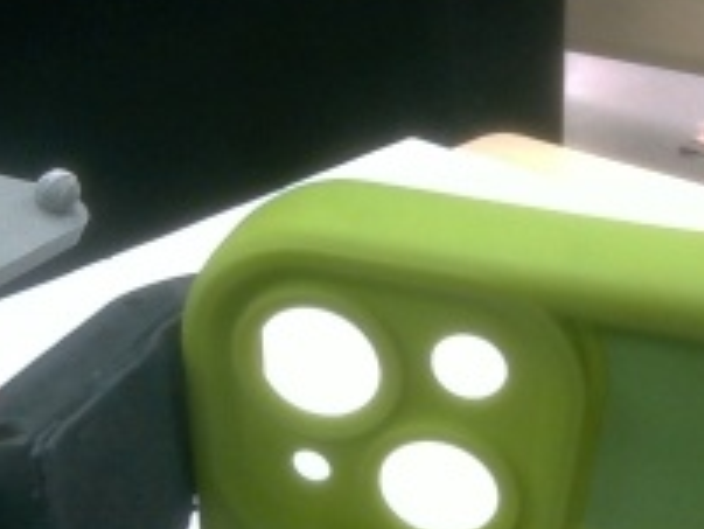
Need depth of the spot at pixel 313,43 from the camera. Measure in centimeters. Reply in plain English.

In camera coordinates, the spot at pixel 313,43 has a depth of 139.1 cm.

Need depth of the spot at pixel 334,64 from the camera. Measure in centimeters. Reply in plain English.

In camera coordinates, the spot at pixel 334,64 has a depth of 143.6 cm.

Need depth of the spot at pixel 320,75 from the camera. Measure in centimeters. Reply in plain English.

In camera coordinates, the spot at pixel 320,75 has a depth of 142.3 cm.

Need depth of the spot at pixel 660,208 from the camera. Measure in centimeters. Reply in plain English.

In camera coordinates, the spot at pixel 660,208 has a depth of 48.8 cm.

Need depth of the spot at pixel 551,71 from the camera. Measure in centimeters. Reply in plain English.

In camera coordinates, the spot at pixel 551,71 has a depth of 140.6 cm.

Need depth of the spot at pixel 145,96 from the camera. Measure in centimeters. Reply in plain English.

In camera coordinates, the spot at pixel 145,96 has a depth of 119.1 cm.

